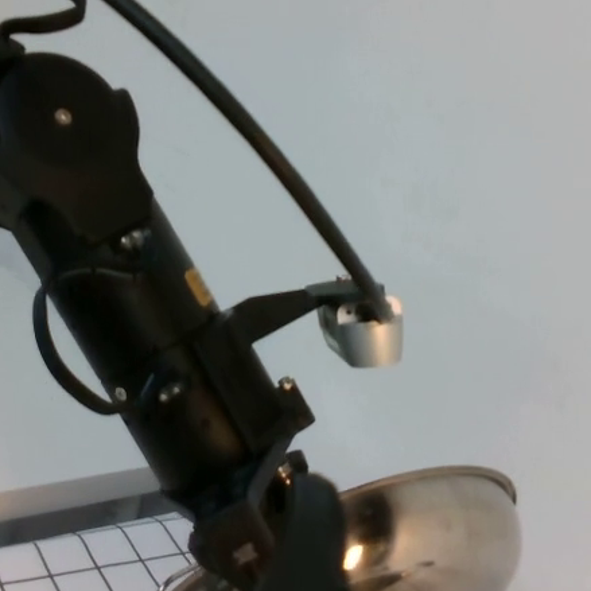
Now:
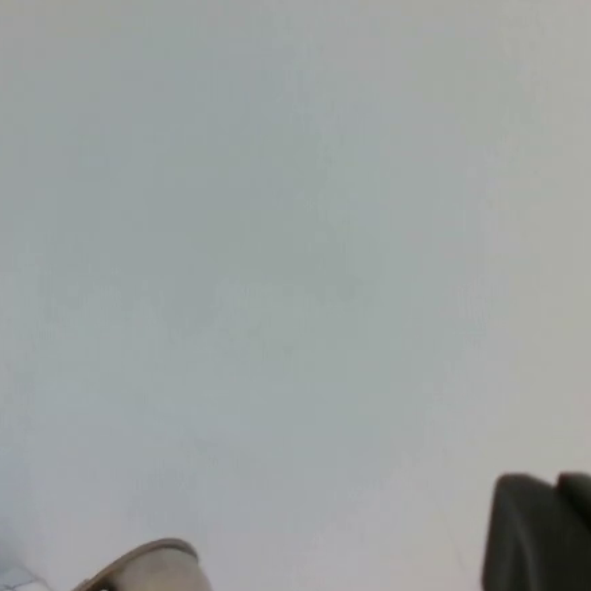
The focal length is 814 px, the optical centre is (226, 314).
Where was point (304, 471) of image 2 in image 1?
[563, 417]
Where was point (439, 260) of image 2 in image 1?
out of view
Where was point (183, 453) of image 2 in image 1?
[406, 386]
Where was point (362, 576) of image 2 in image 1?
out of view
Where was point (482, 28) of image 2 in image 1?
out of view
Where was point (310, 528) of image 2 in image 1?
[567, 490]
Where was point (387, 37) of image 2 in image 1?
out of view
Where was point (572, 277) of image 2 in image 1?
out of view
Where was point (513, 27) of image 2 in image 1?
out of view
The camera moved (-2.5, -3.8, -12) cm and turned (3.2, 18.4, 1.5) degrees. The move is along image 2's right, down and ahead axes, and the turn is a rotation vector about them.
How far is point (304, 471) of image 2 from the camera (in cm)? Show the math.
Match in image 1: (563, 417)
Lens distortion: small
Corrected for the turn = (563, 417) rotated by (-3.2, -18.4, -1.5) degrees = (289, 449)
Shift in y = 449 - 471 = -22 px
Pixels from centre = 449 - 314 = 135 px
Depth = (focal length * move down - pixels from centre * move ahead) / shift = (814 * (-3.8) - 135 * (-12)) / (-22) = (-3093.2 - (-1620)) / (-22) = -1473.2 / (-22) = 67.0 cm
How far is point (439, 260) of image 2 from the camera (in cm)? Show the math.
Match in image 1: out of view, so can't triangulate
Depth ~ 60.5 cm
